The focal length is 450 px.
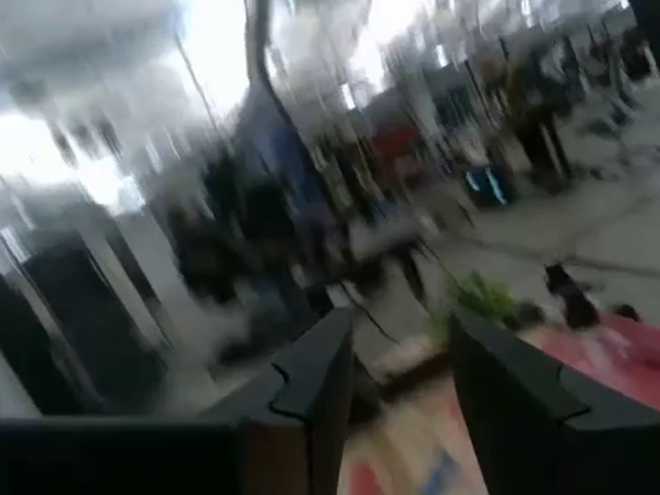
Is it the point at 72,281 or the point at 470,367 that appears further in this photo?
the point at 72,281

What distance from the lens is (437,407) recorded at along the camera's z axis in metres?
0.591

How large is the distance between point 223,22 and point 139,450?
3578 millimetres

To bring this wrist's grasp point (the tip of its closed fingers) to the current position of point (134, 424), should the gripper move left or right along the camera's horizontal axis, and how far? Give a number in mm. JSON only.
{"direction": "left", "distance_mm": 32}

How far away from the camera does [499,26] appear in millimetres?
3635

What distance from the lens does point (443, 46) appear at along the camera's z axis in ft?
11.628

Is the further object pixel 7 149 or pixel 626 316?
pixel 7 149

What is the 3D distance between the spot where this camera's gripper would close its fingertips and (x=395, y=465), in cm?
48.7

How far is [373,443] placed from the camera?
1.895 ft

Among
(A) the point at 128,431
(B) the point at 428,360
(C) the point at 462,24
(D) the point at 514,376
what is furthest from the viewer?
(C) the point at 462,24

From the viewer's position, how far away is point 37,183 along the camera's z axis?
2938 mm

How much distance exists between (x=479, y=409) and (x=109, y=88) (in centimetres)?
346.9

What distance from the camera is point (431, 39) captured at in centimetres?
351.3

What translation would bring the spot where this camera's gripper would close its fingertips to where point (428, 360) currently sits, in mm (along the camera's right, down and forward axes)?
(141, 163, 592)

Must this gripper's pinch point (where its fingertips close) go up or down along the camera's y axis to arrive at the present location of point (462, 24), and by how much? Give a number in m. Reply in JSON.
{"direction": "up", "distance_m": 1.851}

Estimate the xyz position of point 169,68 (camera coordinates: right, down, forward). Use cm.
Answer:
(-109.2, -122.9, 309.2)

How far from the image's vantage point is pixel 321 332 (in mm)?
89

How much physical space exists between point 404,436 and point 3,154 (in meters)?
3.267

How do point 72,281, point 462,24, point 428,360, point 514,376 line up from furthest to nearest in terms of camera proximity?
1. point 462,24
2. point 72,281
3. point 428,360
4. point 514,376

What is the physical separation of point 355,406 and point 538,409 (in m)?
0.647

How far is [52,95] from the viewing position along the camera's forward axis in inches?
115.89

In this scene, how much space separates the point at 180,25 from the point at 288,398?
3546 mm

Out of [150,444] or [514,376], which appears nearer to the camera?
[150,444]

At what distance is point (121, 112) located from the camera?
3.043m

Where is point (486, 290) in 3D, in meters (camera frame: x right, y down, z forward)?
(0.248, 0.069, 0.690)

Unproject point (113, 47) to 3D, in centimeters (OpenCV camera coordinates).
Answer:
(-143.1, -132.7, 300.6)
